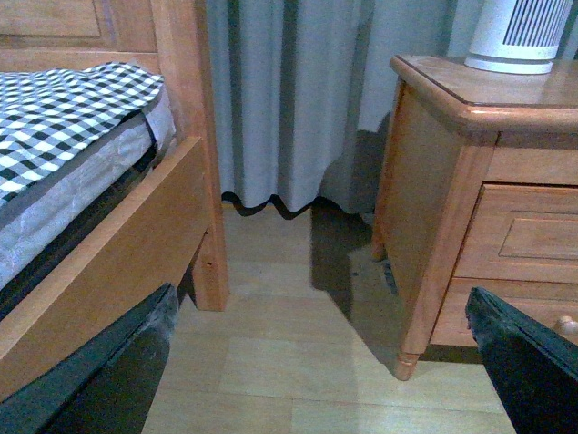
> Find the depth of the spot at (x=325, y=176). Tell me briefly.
108cm.
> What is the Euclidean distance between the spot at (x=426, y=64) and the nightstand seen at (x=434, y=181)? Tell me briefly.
They're about 27cm apart.
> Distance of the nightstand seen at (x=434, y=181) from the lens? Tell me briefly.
49cm or so.
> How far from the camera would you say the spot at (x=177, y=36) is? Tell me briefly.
Somewhere near 47cm.
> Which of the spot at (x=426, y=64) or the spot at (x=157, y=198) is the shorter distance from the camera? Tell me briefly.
The spot at (x=157, y=198) is closest.
